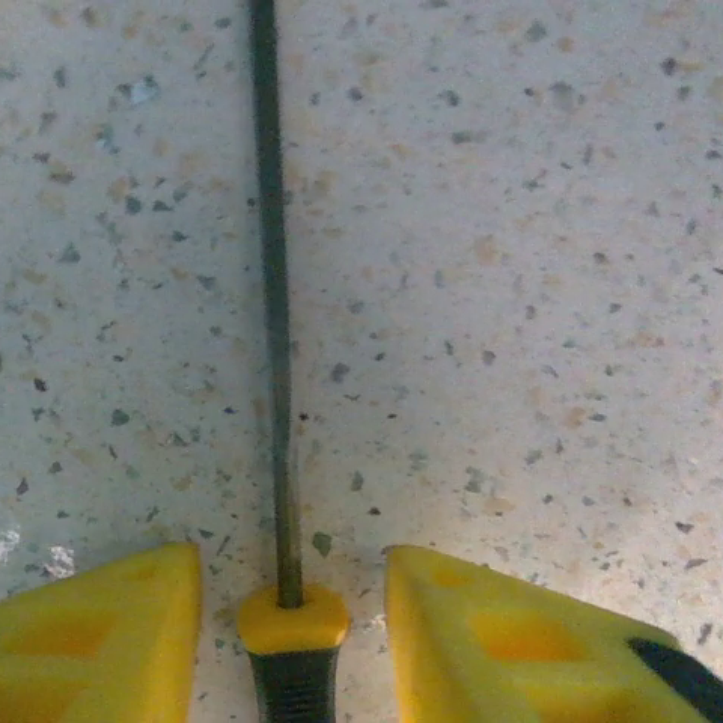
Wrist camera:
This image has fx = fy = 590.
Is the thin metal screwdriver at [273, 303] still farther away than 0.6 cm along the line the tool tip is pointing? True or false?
true
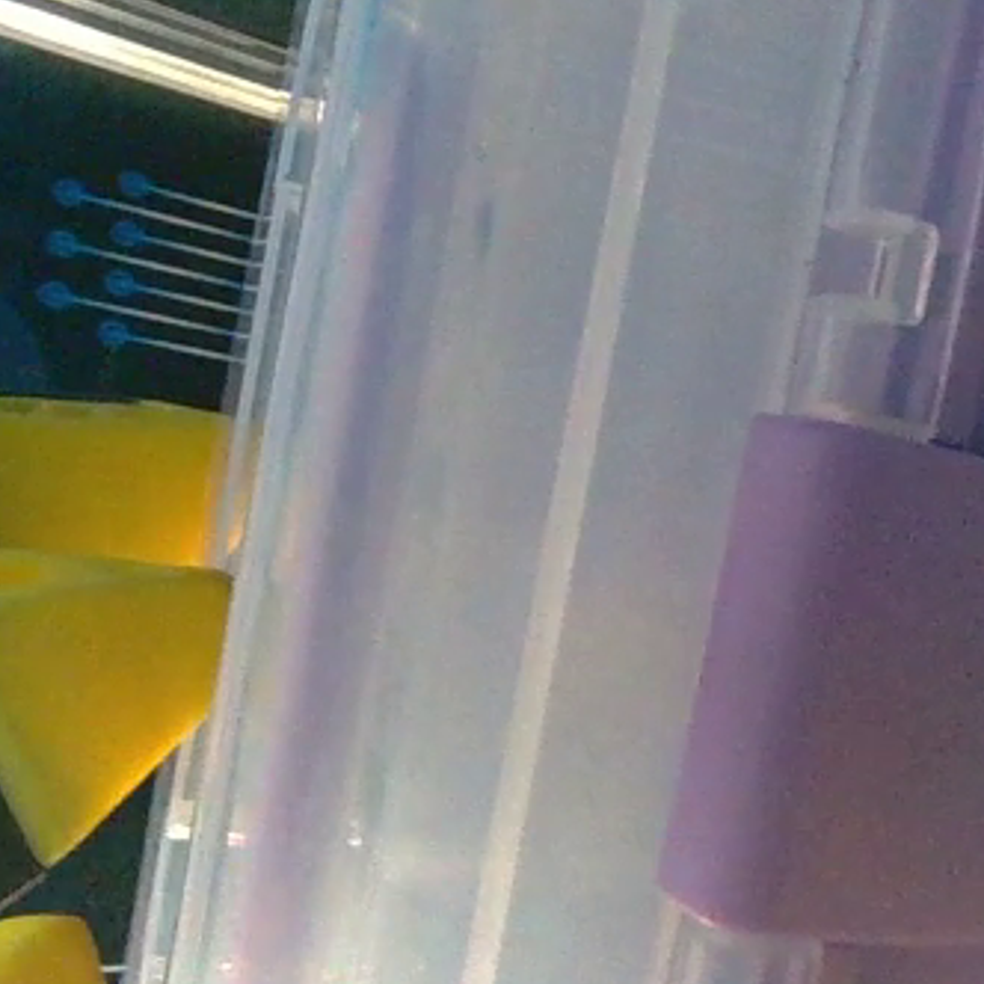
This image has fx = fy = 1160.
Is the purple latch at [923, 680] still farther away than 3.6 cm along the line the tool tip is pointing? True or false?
false
